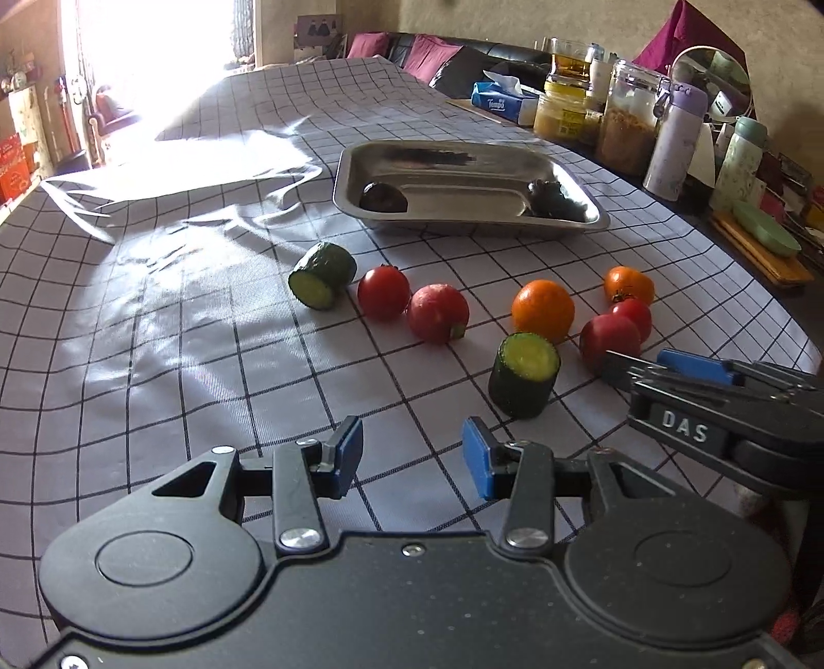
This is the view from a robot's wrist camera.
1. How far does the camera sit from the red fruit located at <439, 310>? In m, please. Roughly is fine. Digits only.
0.21
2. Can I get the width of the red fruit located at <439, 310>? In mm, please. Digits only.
35
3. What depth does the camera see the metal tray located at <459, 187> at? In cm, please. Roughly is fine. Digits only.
39
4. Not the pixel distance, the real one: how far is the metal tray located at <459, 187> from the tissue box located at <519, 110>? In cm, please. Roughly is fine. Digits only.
36
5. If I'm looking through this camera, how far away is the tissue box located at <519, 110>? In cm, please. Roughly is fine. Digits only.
61
